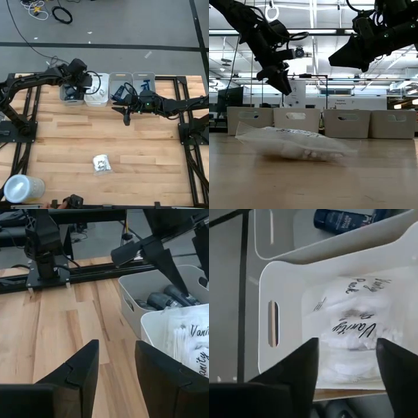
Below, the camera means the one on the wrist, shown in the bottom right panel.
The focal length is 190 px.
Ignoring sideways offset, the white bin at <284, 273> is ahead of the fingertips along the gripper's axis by 13.6 centimetres.
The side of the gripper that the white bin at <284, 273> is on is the left.
